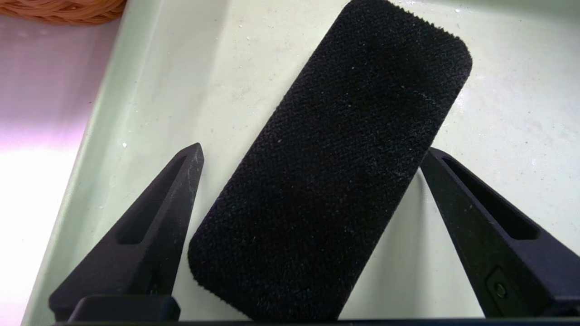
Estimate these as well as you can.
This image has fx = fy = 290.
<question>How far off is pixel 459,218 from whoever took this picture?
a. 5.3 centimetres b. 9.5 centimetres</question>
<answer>b</answer>
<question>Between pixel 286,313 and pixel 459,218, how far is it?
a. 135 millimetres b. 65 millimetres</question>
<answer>b</answer>
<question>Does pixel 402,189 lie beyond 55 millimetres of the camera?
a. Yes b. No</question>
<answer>a</answer>
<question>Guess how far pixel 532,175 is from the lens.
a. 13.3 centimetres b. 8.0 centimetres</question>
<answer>a</answer>
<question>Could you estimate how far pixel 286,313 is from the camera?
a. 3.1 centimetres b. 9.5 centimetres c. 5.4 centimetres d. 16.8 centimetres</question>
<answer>b</answer>
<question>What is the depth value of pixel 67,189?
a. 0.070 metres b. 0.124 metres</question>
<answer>b</answer>
